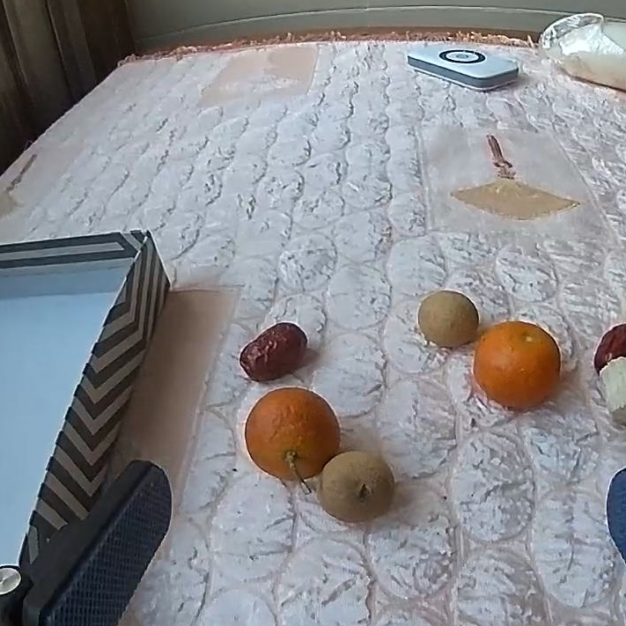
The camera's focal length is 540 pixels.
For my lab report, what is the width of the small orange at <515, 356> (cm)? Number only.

3.3

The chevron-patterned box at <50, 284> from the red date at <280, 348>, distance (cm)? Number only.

14.8

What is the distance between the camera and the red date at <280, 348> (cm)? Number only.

21.6

